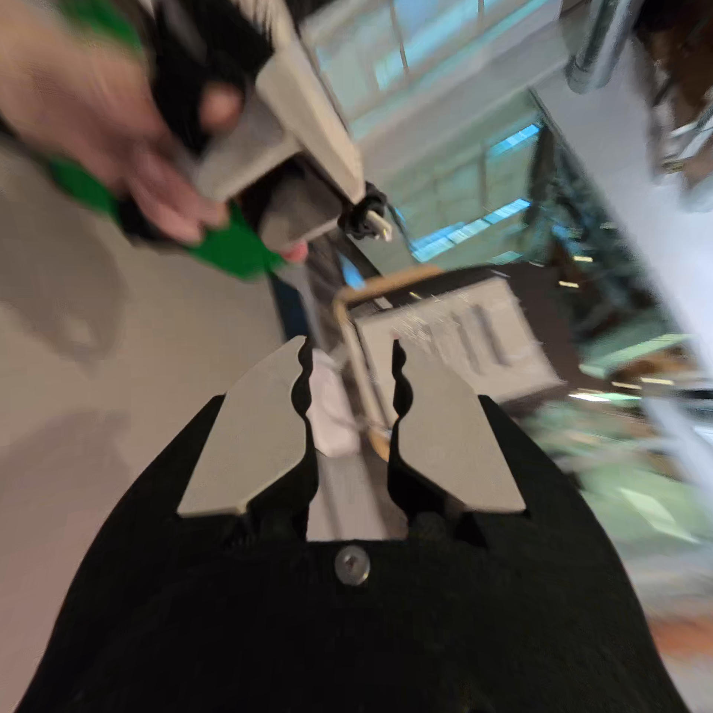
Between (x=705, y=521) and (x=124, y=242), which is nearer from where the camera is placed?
(x=124, y=242)

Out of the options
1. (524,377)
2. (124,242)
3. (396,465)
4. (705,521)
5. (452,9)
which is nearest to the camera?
(396,465)

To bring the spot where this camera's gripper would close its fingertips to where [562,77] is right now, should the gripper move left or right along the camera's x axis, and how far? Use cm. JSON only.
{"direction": "right", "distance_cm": 182.3}

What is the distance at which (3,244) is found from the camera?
0.264m

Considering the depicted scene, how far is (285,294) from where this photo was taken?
685mm

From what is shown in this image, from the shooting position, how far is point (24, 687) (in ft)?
0.631

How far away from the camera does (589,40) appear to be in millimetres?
2241

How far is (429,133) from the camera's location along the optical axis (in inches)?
116.67

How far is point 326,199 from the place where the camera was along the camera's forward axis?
0.156 meters

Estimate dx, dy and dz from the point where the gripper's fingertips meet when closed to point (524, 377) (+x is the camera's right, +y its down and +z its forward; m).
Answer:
(0.284, 0.042, 0.360)

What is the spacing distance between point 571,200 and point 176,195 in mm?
4647

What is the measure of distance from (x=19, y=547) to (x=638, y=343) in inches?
197.60

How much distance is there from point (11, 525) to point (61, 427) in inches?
2.89

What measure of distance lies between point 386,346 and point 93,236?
1.407 feet

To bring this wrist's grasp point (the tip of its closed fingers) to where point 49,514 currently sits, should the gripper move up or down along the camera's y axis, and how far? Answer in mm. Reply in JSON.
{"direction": "down", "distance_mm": 128}

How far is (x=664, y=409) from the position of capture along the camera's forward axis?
3025 mm

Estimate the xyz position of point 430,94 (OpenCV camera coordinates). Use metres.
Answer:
(0.720, -2.548, 2.905)

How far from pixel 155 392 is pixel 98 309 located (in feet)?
0.338

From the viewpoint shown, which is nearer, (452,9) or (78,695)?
(78,695)

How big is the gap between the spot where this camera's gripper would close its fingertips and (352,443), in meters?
0.580

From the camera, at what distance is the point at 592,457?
127.50 inches

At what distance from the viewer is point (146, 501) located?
64 mm

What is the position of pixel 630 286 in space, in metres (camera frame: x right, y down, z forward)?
(3.216, -0.822, 3.512)

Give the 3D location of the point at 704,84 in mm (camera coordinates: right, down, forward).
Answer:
(2612, -2041, 2245)

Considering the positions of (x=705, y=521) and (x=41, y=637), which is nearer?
(x=41, y=637)

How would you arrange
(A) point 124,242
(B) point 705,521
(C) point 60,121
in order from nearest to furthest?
1. (C) point 60,121
2. (A) point 124,242
3. (B) point 705,521

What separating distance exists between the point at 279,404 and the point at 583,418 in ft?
17.064
